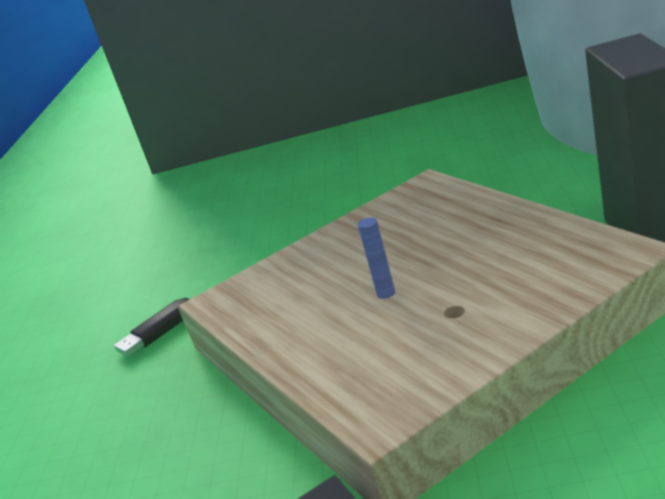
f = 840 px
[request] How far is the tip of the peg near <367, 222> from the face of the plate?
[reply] 40 millimeters
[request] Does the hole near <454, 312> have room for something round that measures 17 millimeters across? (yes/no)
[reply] no
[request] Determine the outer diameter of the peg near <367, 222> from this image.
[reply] 9 millimeters
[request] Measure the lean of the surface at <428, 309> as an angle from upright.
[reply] 90 deg
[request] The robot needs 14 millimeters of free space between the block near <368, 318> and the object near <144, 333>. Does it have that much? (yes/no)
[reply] yes
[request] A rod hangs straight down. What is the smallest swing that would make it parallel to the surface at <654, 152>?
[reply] 0 deg
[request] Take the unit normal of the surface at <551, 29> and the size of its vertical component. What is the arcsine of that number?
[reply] 2 deg
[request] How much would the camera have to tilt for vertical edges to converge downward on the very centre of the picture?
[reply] 62 deg
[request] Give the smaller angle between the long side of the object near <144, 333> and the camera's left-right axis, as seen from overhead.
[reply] 46 deg
